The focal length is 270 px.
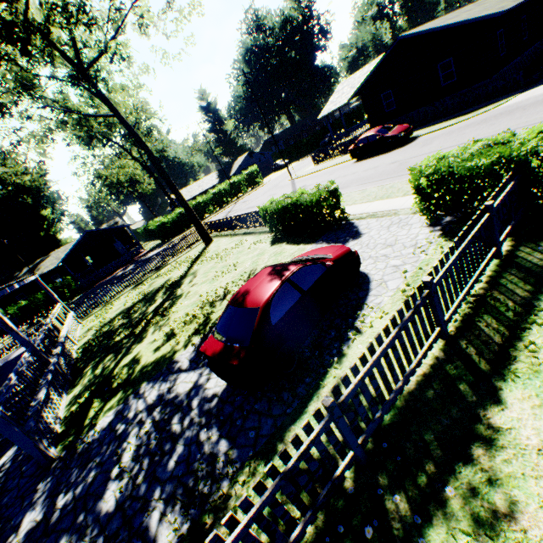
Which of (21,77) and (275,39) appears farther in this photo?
(275,39)

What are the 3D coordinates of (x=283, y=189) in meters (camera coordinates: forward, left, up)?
(28.80, -1.30, 8.68)

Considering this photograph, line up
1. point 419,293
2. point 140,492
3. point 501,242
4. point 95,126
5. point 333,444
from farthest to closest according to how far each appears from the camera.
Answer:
point 95,126, point 501,242, point 140,492, point 419,293, point 333,444

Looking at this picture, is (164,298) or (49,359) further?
(164,298)

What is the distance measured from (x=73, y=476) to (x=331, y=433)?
6.62 meters

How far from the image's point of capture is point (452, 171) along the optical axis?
7070 mm

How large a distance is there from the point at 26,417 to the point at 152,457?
4.75m

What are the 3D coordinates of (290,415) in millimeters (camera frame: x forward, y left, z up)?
(4914, -346, -2603)

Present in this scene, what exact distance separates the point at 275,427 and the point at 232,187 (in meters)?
40.2

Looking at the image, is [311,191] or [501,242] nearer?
[501,242]

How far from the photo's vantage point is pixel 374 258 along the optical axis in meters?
8.14

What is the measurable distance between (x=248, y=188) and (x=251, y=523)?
46.1m

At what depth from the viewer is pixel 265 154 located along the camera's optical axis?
57969mm

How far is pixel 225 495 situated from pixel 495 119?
19.7m

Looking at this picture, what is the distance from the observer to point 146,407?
7207 mm

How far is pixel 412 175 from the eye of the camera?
25.6 ft

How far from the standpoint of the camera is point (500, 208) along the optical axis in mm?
5703

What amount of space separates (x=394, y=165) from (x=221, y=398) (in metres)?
15.9

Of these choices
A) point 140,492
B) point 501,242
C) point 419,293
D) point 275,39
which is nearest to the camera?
point 419,293

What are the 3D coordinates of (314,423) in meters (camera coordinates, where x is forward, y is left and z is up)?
(4.55, -0.72, -2.55)

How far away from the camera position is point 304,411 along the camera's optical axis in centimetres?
484

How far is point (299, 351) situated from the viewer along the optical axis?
5.82m

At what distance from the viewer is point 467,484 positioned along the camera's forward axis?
10.0 ft
